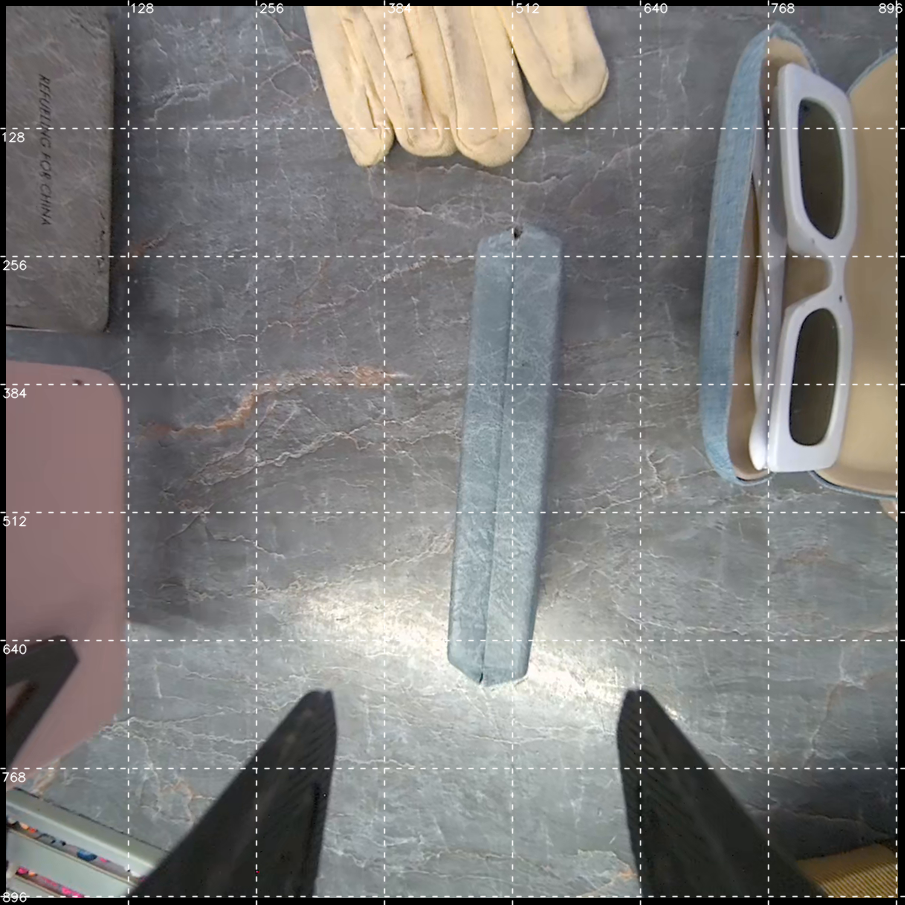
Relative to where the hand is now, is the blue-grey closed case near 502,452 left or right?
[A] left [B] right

[B]

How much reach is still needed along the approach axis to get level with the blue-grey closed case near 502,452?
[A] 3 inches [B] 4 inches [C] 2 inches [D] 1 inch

[B]

